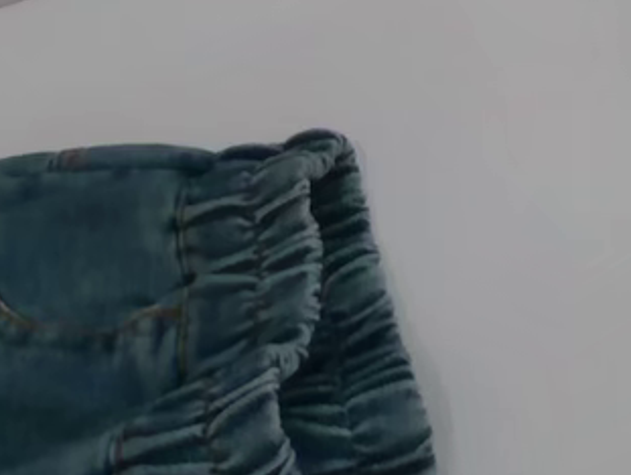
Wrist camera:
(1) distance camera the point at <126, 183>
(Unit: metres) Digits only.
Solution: 0.377
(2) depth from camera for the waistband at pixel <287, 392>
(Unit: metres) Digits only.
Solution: 0.310
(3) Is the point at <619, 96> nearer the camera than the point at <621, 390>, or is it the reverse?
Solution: point at <621, 390>
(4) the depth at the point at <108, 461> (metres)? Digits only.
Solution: 0.295
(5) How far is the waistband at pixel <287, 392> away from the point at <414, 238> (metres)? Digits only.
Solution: 0.063
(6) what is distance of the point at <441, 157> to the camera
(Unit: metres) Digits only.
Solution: 0.359
